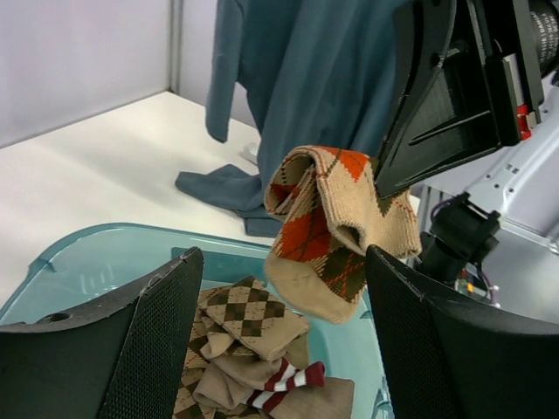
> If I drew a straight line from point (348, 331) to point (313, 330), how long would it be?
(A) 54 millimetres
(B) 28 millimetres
(A)
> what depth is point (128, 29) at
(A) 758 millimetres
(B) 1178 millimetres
(A)
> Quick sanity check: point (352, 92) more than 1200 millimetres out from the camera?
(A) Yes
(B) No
(B)
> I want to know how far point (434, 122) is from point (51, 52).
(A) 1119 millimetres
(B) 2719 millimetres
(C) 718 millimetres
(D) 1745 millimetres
(C)
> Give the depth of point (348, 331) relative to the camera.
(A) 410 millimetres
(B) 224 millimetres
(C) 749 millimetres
(A)
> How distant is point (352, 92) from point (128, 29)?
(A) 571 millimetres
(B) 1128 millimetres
(A)
